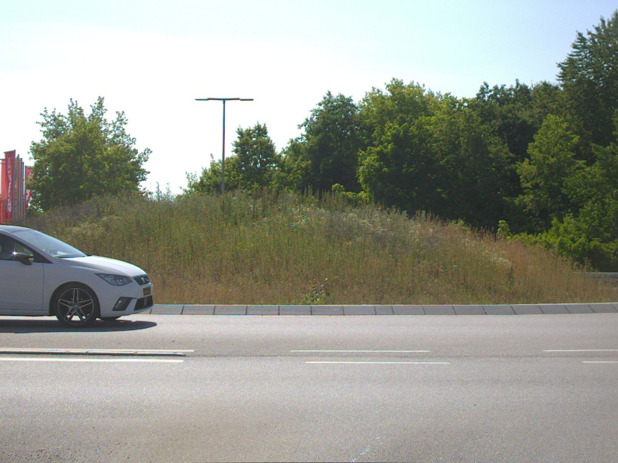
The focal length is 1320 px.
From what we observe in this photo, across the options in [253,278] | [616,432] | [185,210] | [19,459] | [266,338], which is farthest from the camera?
[185,210]

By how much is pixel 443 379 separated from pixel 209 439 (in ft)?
12.8

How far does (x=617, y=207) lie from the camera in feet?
194

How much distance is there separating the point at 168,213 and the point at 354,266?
667cm

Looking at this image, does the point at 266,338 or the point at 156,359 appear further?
the point at 266,338

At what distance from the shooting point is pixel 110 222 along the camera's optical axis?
108ft

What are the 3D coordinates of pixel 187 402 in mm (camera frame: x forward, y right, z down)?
(10496, -967, 1350)

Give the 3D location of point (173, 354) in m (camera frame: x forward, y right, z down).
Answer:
(14.16, -1.45, 1.30)

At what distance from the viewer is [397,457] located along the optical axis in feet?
26.7

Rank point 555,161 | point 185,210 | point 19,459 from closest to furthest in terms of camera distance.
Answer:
point 19,459, point 185,210, point 555,161

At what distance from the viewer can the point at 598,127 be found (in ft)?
246

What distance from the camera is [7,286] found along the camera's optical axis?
18344 millimetres

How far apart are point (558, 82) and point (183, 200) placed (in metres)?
47.0

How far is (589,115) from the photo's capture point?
7792 centimetres

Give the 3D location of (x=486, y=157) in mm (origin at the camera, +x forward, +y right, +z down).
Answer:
(72520, 9740, -4003)

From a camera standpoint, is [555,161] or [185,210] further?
[555,161]

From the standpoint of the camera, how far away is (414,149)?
238 ft

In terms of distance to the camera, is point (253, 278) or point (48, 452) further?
point (253, 278)

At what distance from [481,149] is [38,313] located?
186 feet

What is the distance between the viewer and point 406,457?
8155 mm

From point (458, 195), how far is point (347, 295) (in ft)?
160

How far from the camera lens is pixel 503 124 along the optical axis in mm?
78071

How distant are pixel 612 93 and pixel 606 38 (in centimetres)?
432
